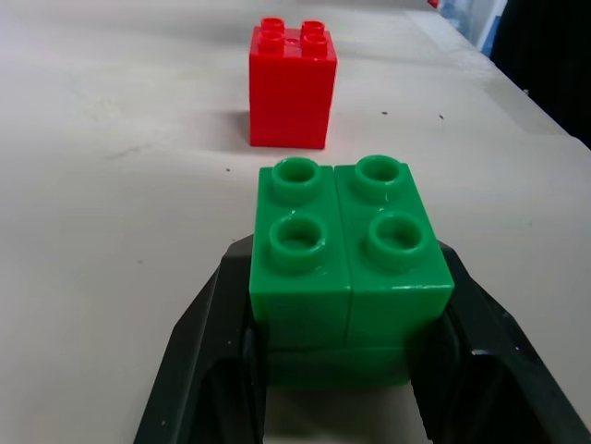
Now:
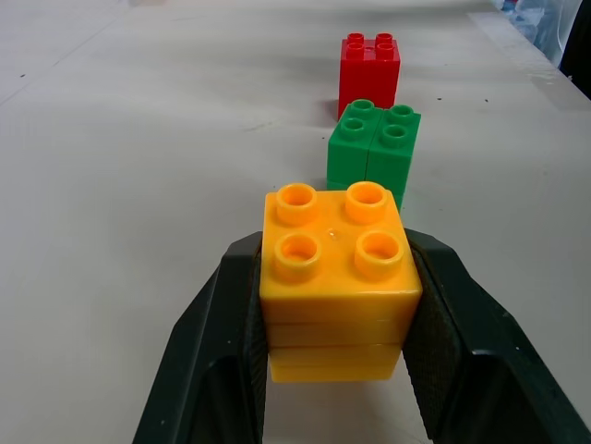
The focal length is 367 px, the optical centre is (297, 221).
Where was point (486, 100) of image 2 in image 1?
[440, 116]
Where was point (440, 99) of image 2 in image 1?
[385, 113]
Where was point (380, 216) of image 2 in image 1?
moved
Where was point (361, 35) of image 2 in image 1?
[280, 21]
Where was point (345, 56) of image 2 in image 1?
[257, 50]
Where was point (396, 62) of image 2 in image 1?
[331, 62]
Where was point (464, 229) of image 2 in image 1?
hidden
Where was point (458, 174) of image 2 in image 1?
hidden
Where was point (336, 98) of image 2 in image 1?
[249, 108]
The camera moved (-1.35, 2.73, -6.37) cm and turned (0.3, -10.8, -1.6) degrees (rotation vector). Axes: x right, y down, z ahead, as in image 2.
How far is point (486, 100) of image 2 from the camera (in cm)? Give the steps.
In image 1: (440, 116)
Lens distortion: small
Corrected for the turn = (440, 116) rotated by (-0.3, 10.8, 1.6) degrees = (530, 113)
Parallax in x = 530 - 486 = 44 px
Pixels from centre = 530 - 297 = 233 px
Depth = (focal length × move right - pixels from centre × move ahead) / parallax = (367 × (-1.35) - 233 × (-6.37)) / 44 = (-495.45 - (-1484.21)) / 44 = 988.76 / 44 = 22.5 cm
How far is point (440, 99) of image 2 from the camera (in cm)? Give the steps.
In image 1: (385, 113)
Lens distortion: small
Corrected for the turn = (385, 113) rotated by (-0.3, 10.8, 1.6) degrees = (466, 112)
Parallax in x = 466 - 440 = 26 px
Pixels from centre = 466 - 297 = 169 px
Depth = (focal length × move right - pixels from centre × move ahead) / parallax = (367 × (-1.35) - 169 × (-6.37)) / 26 = (-495.45 - (-1076.53)) / 26 = 581.08 / 26 = 22.3 cm
